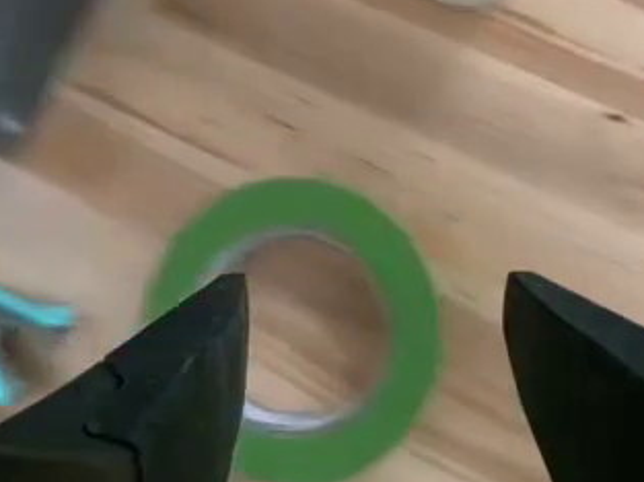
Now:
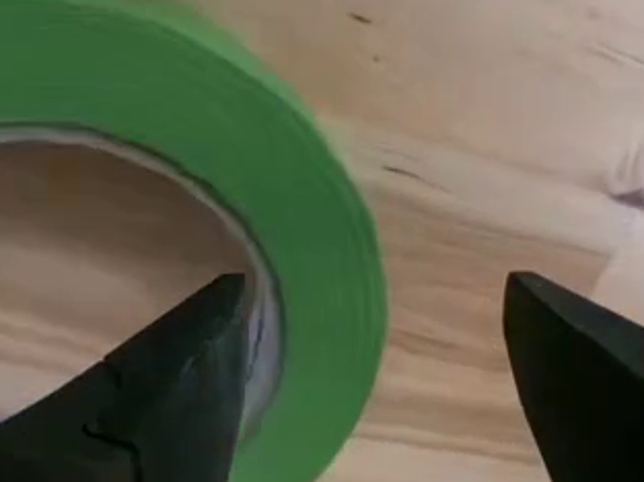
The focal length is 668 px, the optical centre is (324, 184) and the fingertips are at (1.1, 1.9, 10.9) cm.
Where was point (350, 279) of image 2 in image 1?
[422, 337]
